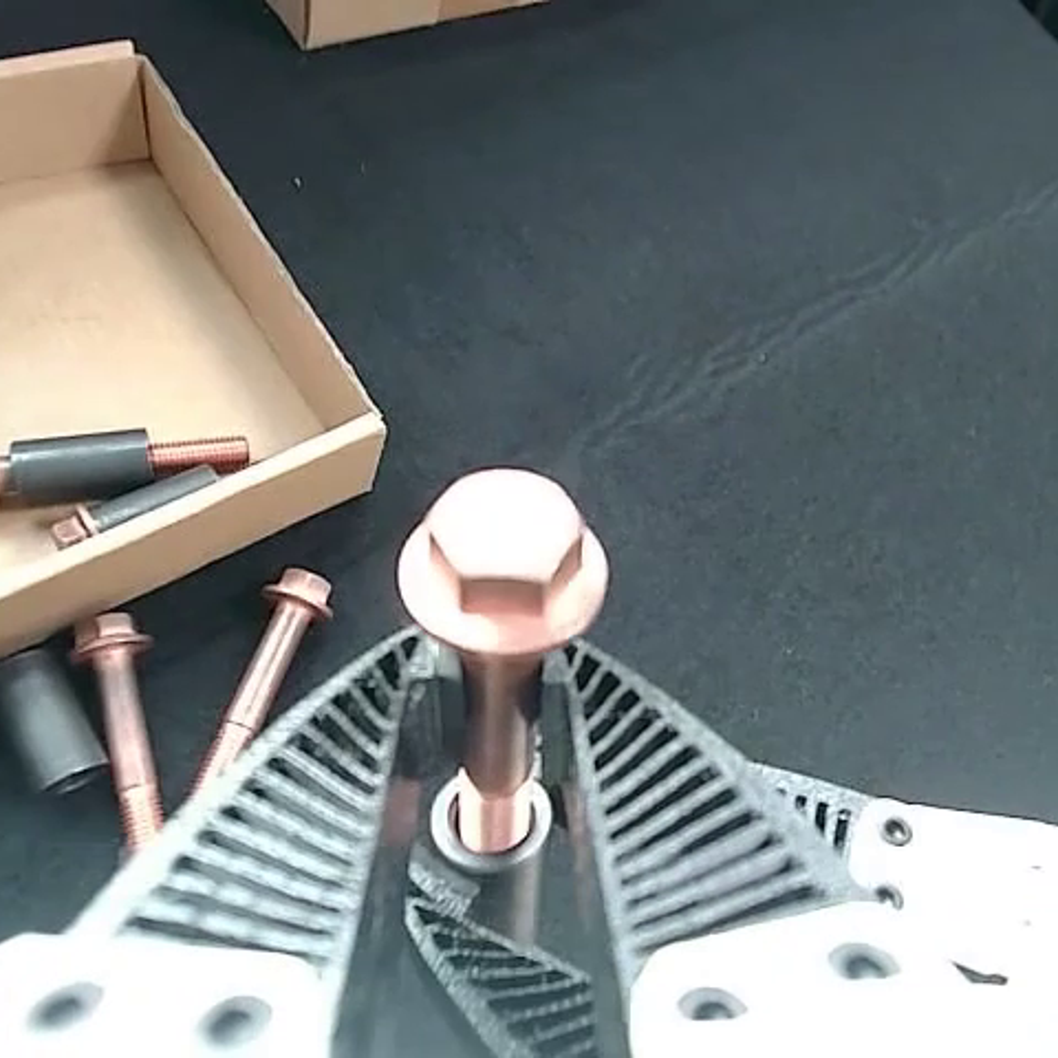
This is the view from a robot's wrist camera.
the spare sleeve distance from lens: 10 inches.
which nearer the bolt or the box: The bolt.
